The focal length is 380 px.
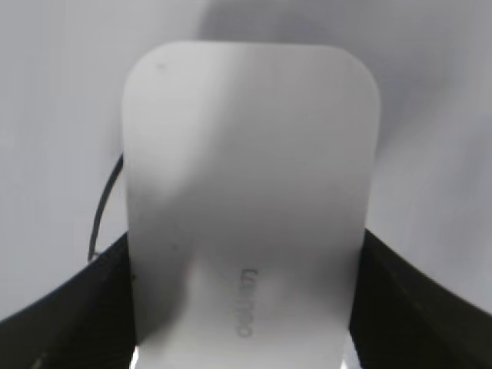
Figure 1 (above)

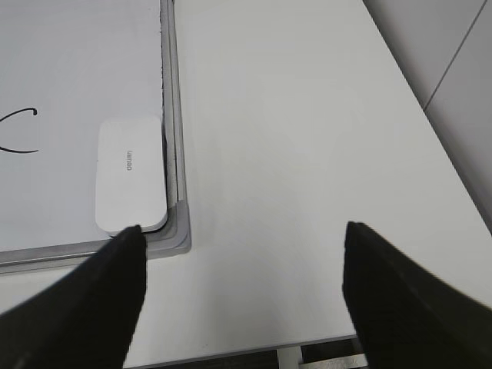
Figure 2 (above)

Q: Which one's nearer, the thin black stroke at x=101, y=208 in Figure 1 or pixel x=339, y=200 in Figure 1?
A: pixel x=339, y=200 in Figure 1
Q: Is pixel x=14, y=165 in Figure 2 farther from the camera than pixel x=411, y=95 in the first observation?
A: yes
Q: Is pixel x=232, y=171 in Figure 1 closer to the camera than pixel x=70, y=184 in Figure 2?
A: yes
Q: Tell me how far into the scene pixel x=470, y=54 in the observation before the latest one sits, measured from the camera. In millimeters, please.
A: about 154 mm
